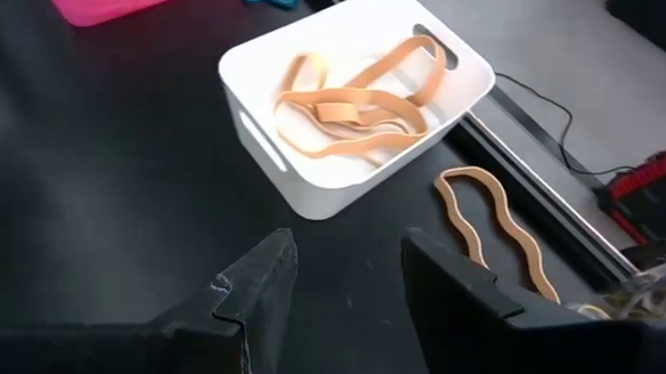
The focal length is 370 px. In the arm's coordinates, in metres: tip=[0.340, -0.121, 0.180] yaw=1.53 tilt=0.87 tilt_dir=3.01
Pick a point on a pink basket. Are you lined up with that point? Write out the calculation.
Pink basket: pixel (94, 2)
Where the gripper would land if it went straight down: (307, 332)
Error right in the picture: about -0.224 m
Error up in the picture: about 0.305 m
Picture right, in the arm's axes = (cos(yaw), sin(yaw)) = (cos(1.53), sin(1.53)) = (0.041, 0.999)
Picture up, in the arm's axes = (-sin(yaw), cos(yaw)) = (-0.999, 0.041)
Move = error right * picture right + error up * picture up = -0.224 * (0.041, 0.999) + 0.305 * (-0.999, 0.041) = (-0.314, -0.211) m
Goal = tip + move = (0.340, -0.121) + (-0.314, -0.211) = (0.026, -0.332) m
Length of the move = sqrt((-0.314)^2 + (-0.211)^2) = 0.378 m
Lined up (within 0.02 m)? 0.378 >= 0.02, so no
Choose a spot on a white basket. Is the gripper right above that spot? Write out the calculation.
White basket: pixel (351, 32)
Where the gripper would land if it went straight down: (307, 332)
Error right in the picture: about 0.033 m
Error up in the picture: about 0.250 m
Picture right, in the arm's axes = (cos(yaw), sin(yaw)) = (cos(1.53), sin(1.53)) = (0.041, 0.999)
Picture up, in the arm's axes = (-sin(yaw), cos(yaw)) = (-0.999, 0.041)
Move = error right * picture right + error up * picture up = 0.033 * (0.041, 0.999) + 0.250 * (-0.999, 0.041) = (-0.248, 0.043) m
Goal = tip + move = (0.340, -0.121) + (-0.248, 0.043) = (0.092, -0.078) m
Length of the move = sqrt((-0.248)^2 + 0.043^2) = 0.252 m
Lined up (within 0.02 m)? 0.252 >= 0.02, so no
